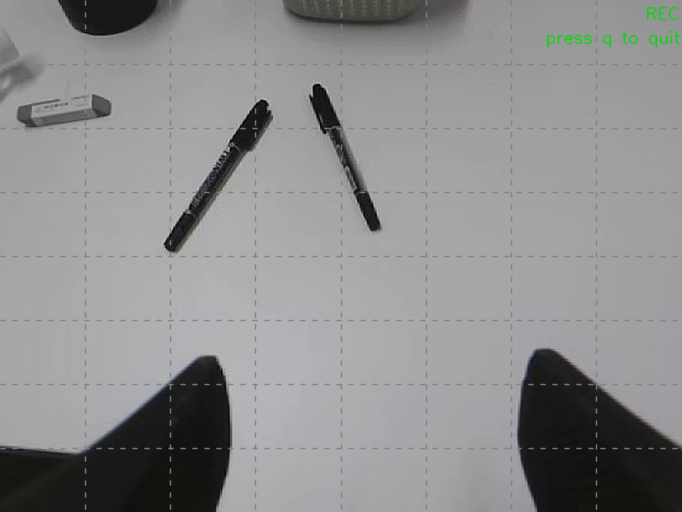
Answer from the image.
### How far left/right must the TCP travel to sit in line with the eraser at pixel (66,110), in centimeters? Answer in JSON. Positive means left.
{"left_cm": 22.0}

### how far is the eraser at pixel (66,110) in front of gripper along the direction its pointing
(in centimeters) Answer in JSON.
{"value_cm": 36.2}

